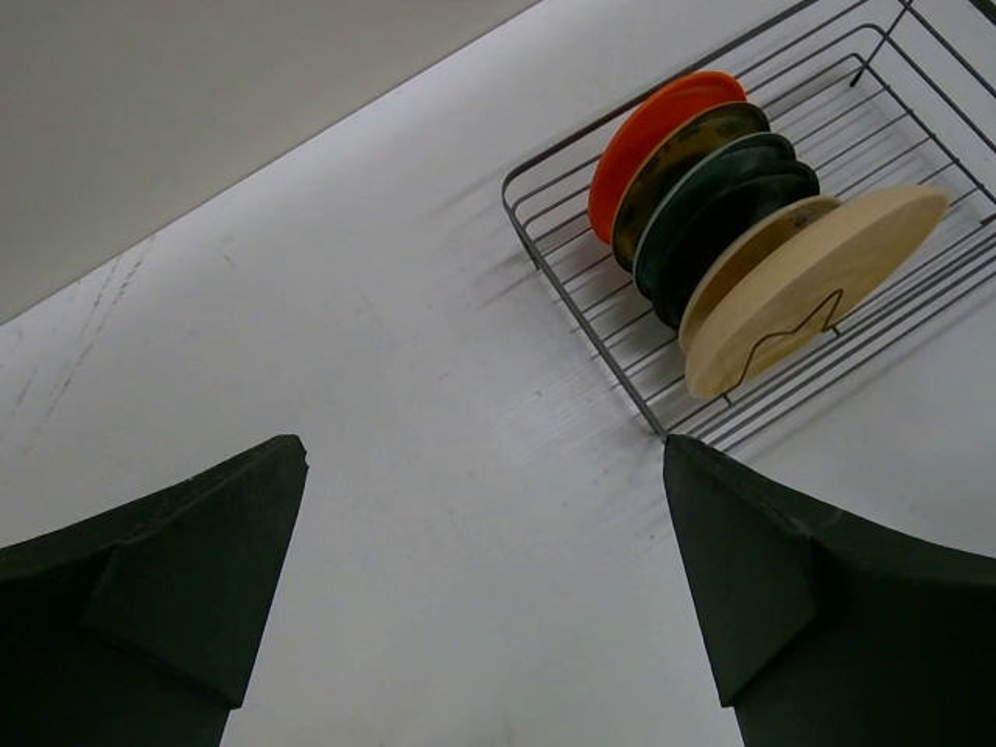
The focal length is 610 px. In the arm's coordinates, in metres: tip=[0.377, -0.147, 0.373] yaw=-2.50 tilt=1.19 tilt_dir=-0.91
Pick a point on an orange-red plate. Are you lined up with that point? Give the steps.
Orange-red plate: pixel (696, 92)
Where the gripper would land if lowered straight down: (515, 532)
Gap right in the image ≈ 0.136 m
Gap up in the image ≈ 0.290 m
Image right, in the arm's axes = (cos(yaw), sin(yaw)) = (cos(-2.50), sin(-2.50)) = (-0.801, -0.598)
Image up, in the arm's axes = (-sin(yaw), cos(yaw)) = (0.598, -0.801)
Move = gap right × image right + gap up × image up = 0.136 × (-0.801, -0.598) + 0.290 × (0.598, -0.801) = (0.064, -0.314) m
Target = tip + move = (0.377, -0.147) + (0.064, -0.314) = (0.441, -0.461) m
Distance to move = √(0.064² + (-0.314)²) = 0.320 m
Lined up (within 0.02 m)? 0.320 ≥ 0.02, so no
